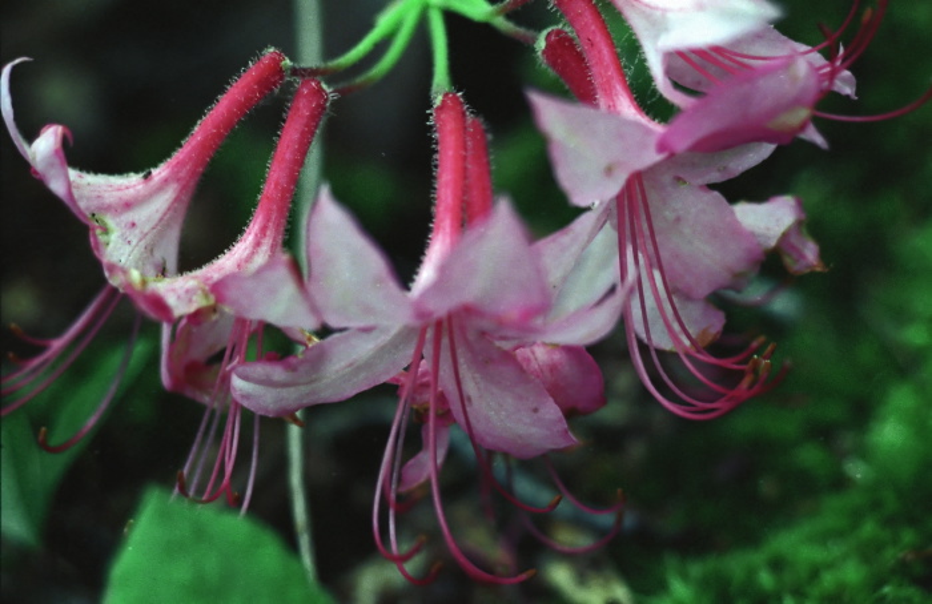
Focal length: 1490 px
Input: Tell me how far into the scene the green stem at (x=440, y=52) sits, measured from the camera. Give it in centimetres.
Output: 15.8 cm or so.
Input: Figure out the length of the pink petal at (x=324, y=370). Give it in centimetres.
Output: 1.8 cm end to end.
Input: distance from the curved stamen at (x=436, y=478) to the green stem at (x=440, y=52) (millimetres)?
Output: Around 46 mm.
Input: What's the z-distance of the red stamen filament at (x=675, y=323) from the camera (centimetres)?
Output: Maybe 16.0 cm.
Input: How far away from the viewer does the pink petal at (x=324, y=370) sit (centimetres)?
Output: Somewhere near 14.0 cm.
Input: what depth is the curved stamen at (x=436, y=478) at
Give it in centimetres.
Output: 14.5 cm, roughly.
